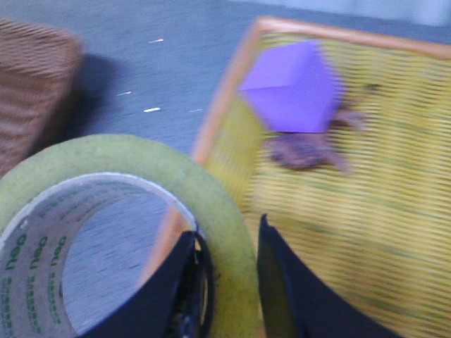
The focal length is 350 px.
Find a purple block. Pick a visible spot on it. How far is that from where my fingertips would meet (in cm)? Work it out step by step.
Where the fingertips would meet: at (232, 256), depth ≈ 11.7 cm
Purple block: at (290, 87), depth ≈ 29.9 cm
Ahead = object depth - fingertip depth = 29.9 - 11.7 = 18.2 cm
Right of the fingertips ≈ 5.5 cm
Down from the fingertips ≈ -9.5 cm
Straight-line distance = √(ahead² + right² + down²) = √(18.2² + 5.5² + (-9.5)²) = 21.3 cm
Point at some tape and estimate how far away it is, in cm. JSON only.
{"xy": [63, 184], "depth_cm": 12.2}
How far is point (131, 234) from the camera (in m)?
0.347
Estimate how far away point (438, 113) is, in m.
0.354
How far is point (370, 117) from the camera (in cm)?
36.4
